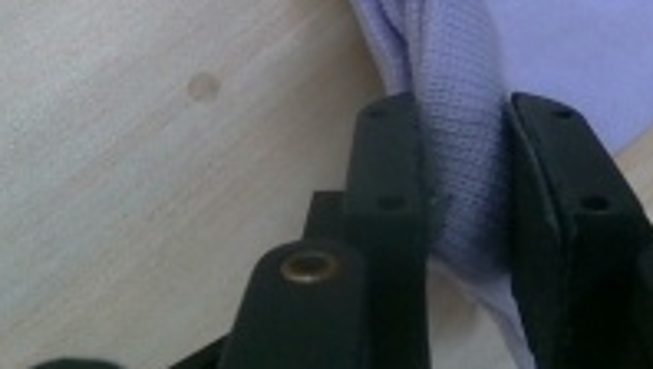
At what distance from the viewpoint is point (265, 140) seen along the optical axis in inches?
6.01

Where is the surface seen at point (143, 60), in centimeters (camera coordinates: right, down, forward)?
(-3.7, -2.5, 14.7)

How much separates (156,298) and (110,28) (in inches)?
2.13

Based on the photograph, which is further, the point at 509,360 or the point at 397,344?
the point at 509,360

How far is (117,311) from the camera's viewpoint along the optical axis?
14.1 centimetres

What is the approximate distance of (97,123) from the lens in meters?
0.14

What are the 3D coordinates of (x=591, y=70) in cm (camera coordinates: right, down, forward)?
(6.3, -2.7, 16.4)

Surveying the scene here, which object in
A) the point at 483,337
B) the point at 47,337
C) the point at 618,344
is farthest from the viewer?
the point at 483,337

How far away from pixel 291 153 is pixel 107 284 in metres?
0.04

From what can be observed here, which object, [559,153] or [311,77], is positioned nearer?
[559,153]

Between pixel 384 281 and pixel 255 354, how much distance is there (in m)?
0.02

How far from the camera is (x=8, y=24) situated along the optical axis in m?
0.14

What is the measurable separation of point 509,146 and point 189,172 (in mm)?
71

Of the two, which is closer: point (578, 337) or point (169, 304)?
point (578, 337)

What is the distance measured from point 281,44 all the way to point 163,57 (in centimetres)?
2.5

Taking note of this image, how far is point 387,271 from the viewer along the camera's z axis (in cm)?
7.9

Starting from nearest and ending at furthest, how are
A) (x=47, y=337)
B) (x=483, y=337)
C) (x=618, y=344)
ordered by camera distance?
(x=618, y=344)
(x=47, y=337)
(x=483, y=337)

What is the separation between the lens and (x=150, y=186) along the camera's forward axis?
0.14m

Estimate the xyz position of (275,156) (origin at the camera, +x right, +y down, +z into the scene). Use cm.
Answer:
(-1.0, -0.6, 15.3)

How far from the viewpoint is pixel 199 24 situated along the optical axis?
151 mm

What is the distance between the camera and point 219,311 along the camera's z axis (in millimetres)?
146

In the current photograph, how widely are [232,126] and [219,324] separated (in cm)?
4.0

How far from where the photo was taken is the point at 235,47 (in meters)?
0.15
